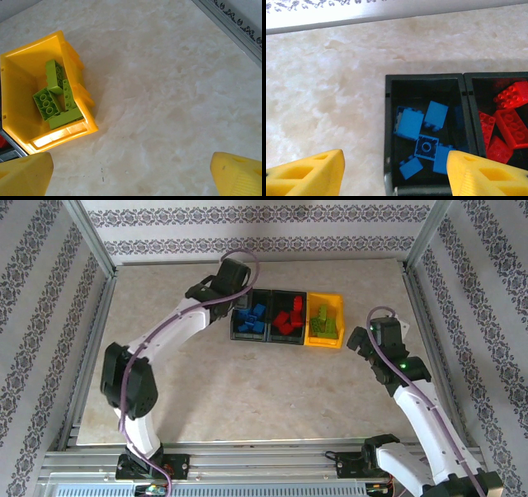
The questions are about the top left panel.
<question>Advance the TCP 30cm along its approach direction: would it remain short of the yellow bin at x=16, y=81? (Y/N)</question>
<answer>N.</answer>
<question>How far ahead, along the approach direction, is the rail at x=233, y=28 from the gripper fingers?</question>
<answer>About 30.9cm.</answer>
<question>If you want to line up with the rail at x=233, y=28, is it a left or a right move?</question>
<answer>Right.</answer>
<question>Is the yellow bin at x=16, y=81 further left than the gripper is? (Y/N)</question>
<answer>Y.</answer>
